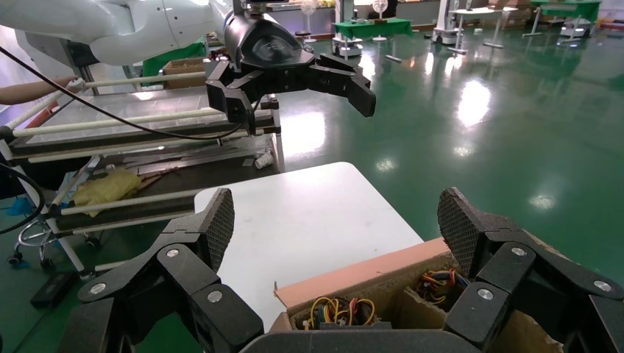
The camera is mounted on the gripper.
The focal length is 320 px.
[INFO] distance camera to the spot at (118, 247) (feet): 5.2
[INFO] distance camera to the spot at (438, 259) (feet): 1.5
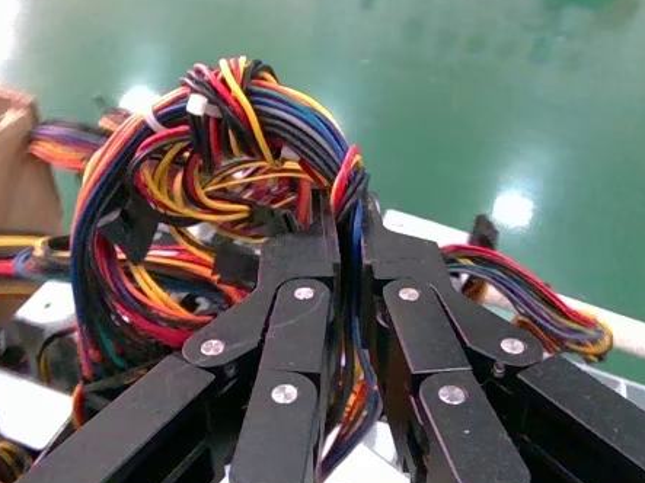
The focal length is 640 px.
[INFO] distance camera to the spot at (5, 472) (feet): 0.8
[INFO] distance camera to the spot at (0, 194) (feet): 1.3
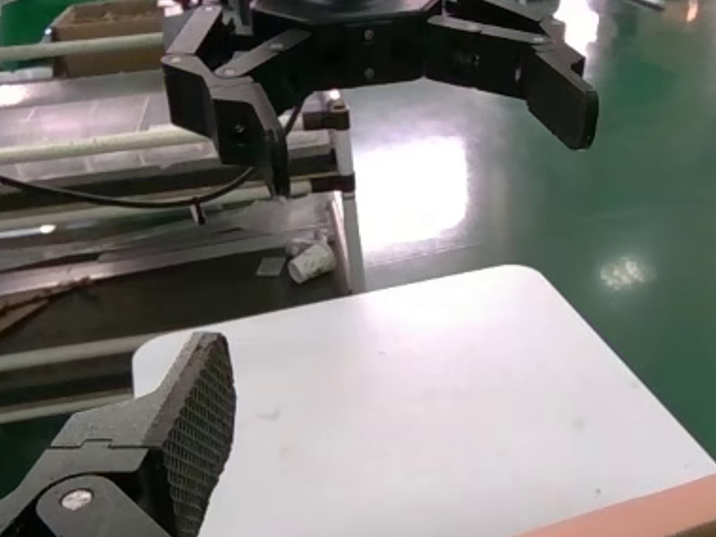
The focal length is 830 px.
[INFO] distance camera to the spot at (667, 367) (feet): 6.4
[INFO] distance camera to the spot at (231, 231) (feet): 5.1
